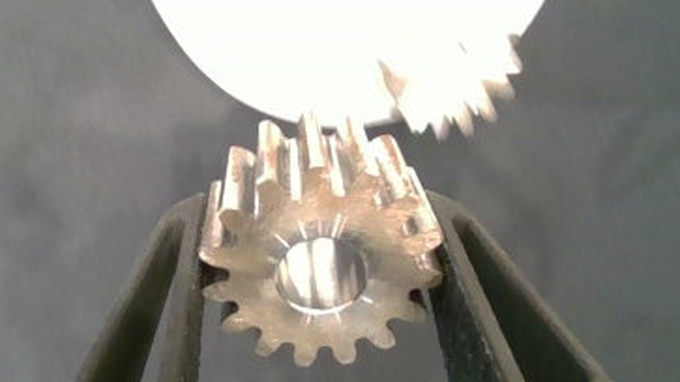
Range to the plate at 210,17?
Approx. 21.1 cm
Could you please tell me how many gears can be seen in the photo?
There are two gears in the photo.
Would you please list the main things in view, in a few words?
Gears, gripper fingers, white round object, dark grey surface
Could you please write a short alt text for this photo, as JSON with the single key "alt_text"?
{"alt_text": "A metal gear held between two dark gripper fingers, with another gear and a bright white round object behind it on a dark grey surface."}
